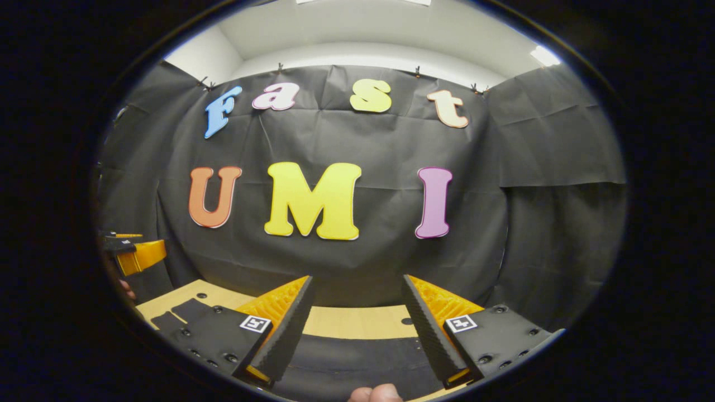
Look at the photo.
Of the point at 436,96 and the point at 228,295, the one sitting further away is the point at 436,96.
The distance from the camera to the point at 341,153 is 691 millimeters.
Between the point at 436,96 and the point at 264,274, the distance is 1299 millimeters.
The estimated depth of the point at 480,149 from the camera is 701 millimeters.
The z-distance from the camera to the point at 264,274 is 633 millimeters.
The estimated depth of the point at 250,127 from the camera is 636 millimeters.
